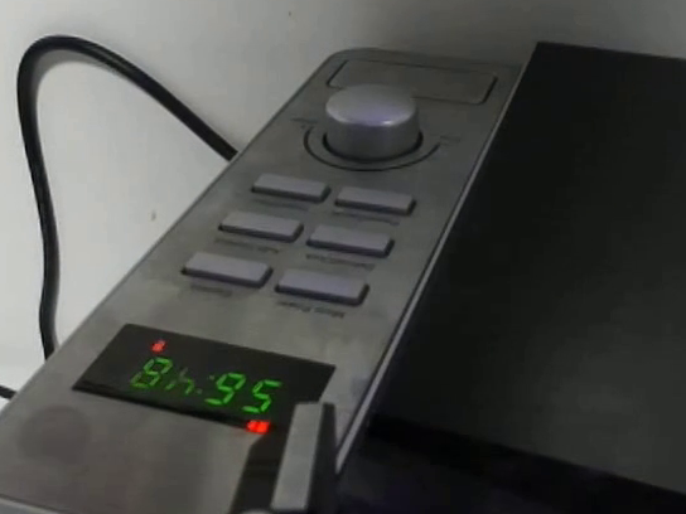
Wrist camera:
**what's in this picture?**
a close-up, tilted view of what looks like a microwave, with a silver control panel, a dark front and a black cable against a pale wall.

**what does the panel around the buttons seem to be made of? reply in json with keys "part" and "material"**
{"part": "control panel", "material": "metal or metal-look plastic"}

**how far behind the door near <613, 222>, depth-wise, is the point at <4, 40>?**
194 mm

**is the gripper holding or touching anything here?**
nothing that i can see

